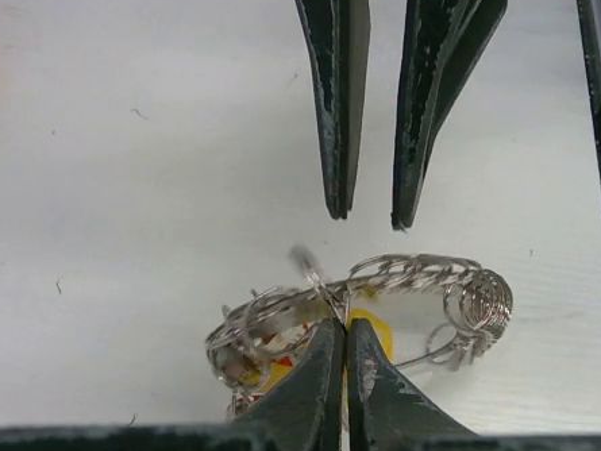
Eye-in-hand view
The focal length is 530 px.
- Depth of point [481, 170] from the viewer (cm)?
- ~32.2cm
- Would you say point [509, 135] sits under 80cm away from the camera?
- yes
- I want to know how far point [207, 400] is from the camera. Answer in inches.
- ~10.2in
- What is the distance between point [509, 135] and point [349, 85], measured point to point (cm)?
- ~24.5cm
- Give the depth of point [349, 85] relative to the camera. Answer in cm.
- ~12.7cm
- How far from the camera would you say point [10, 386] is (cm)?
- ~27.6cm
